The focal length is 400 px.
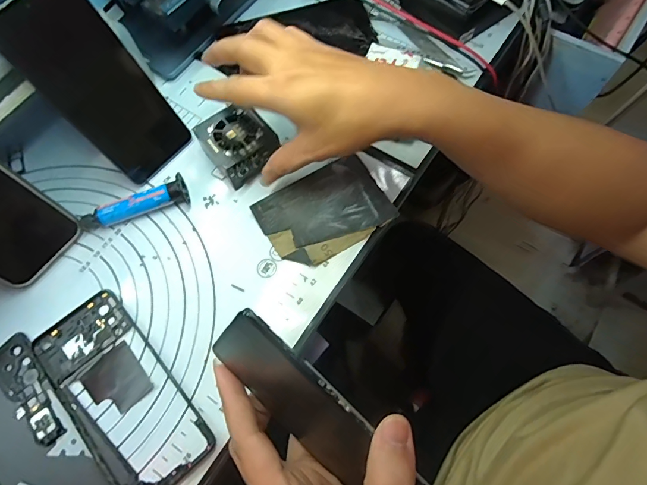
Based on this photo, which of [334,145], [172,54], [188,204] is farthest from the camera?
[172,54]

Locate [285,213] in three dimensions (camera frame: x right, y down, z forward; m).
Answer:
(-0.035, -0.026, 0.355)

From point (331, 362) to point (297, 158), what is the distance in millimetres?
552

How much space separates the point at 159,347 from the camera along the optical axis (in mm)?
319

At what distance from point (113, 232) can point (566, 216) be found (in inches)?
15.17

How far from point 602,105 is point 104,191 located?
4.602ft

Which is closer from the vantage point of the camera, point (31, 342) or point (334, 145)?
point (334, 145)

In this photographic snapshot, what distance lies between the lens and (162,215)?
363 millimetres

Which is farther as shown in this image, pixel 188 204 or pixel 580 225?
pixel 188 204

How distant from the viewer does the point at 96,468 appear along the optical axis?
287 millimetres

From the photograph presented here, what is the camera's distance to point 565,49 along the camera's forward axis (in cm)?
46.1

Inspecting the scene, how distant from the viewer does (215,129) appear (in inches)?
13.78

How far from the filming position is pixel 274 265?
1.126 feet

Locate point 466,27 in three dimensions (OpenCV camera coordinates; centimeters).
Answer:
(15.1, -22.6, 41.3)

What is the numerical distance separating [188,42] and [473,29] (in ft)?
1.000

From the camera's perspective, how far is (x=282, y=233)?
1.156ft

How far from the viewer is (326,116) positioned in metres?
0.269

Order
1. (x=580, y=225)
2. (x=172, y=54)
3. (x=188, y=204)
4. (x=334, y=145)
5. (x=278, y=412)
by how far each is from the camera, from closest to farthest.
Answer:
(x=278, y=412) → (x=334, y=145) → (x=580, y=225) → (x=188, y=204) → (x=172, y=54)

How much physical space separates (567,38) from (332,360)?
623 millimetres

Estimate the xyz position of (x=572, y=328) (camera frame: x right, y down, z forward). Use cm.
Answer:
(64.4, 22.2, 102.8)

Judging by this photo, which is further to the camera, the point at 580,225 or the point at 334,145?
the point at 580,225

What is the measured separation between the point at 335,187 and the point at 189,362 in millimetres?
194

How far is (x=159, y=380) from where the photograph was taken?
0.311m
